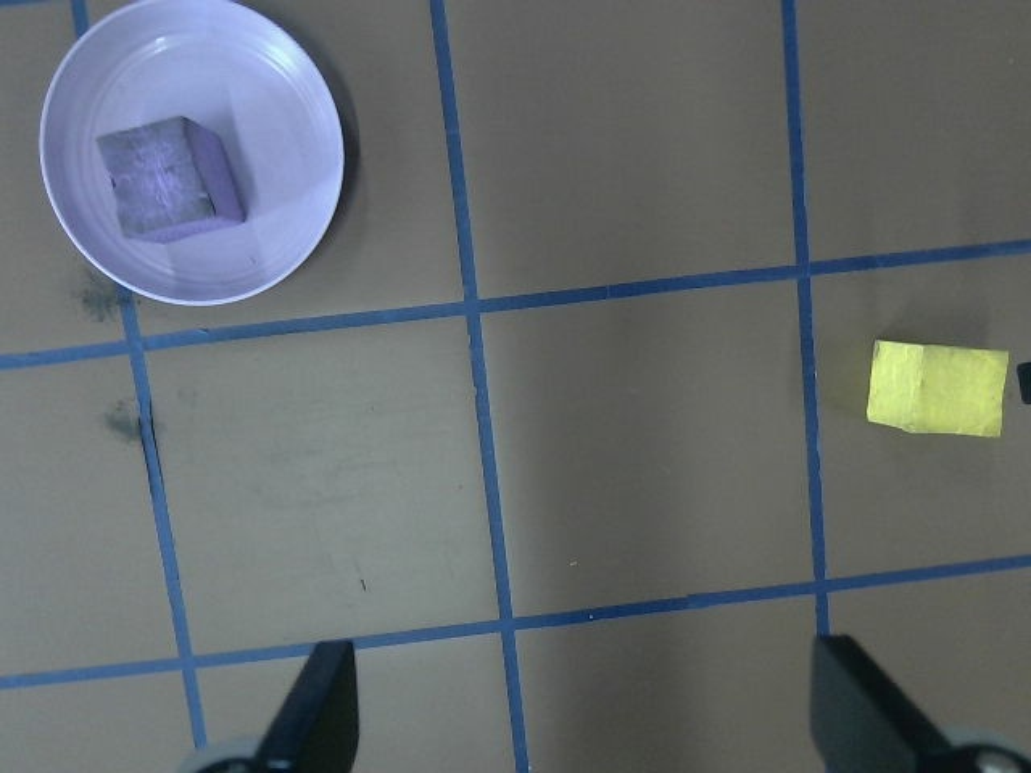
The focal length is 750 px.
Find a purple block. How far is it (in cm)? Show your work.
Location: (169, 179)
Endpoints: (114, 194), (226, 163)
Size in pixels = √((226 − 114)² + (194 − 163)²) = 116 px
Actual size ≈ 7.4 cm
Depth = focal length × actual size ÷ size in pixels = 750 × 7.4 ÷ 116 = 47.8 cm
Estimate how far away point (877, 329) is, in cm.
54.4
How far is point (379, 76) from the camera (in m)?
0.514
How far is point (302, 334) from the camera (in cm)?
53.2
